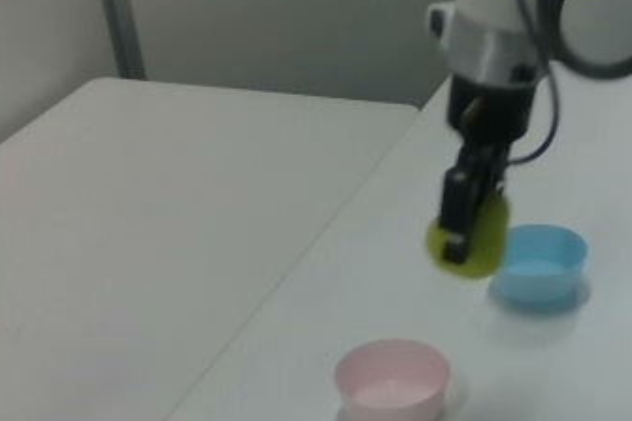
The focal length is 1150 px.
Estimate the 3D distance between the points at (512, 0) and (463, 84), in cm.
8.8
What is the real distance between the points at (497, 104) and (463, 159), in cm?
5.9
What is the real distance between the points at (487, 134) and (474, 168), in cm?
3.2
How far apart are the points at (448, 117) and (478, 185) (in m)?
0.07
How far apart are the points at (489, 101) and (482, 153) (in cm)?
4.9
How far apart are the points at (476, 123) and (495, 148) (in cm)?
5.6
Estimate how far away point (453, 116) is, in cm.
98.6
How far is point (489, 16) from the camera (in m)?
0.91
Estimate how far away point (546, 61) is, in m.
0.95
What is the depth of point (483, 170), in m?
1.01
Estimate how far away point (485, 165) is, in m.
1.01
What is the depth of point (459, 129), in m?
0.99
